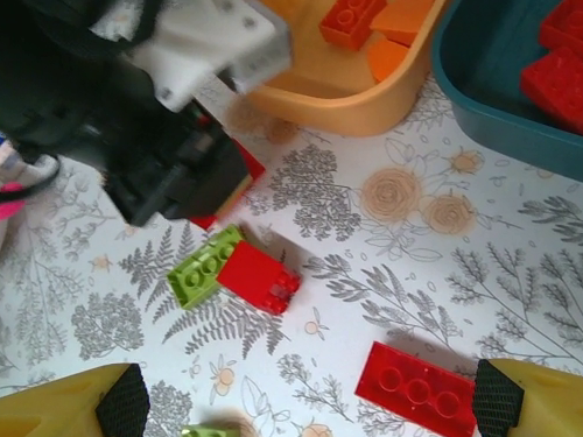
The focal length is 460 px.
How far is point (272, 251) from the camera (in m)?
0.328
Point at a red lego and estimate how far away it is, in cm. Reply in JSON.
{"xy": [427, 395], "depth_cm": 24.1}
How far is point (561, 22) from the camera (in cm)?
29.5
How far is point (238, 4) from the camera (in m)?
0.232
